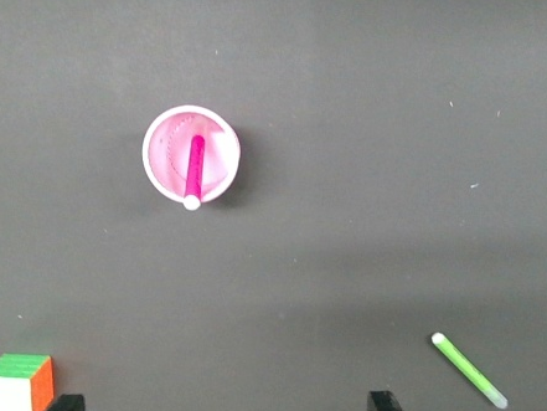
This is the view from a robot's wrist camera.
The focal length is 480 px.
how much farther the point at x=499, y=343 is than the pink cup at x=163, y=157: 3 in
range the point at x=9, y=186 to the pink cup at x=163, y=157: 8 in
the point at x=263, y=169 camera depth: 22 in
